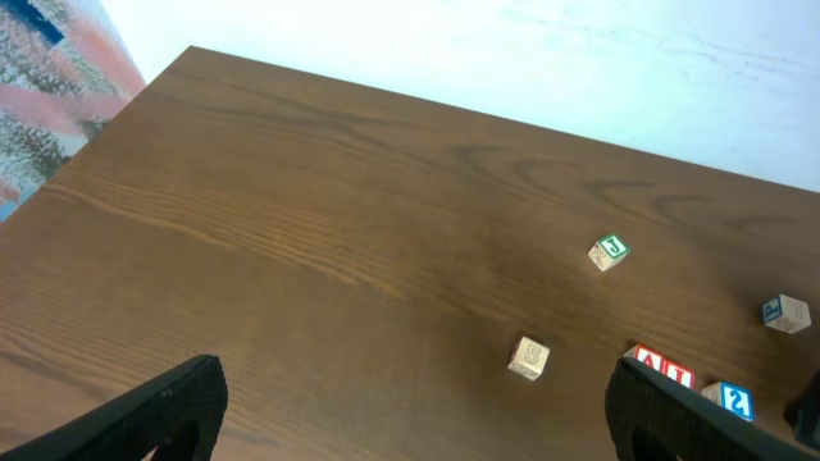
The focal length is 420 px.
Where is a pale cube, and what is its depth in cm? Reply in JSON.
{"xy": [610, 250], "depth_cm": 50.3}
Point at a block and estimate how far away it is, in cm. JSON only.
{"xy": [528, 360], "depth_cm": 42.4}
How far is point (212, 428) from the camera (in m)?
0.091
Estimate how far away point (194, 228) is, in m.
0.526
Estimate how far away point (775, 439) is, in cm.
6.0
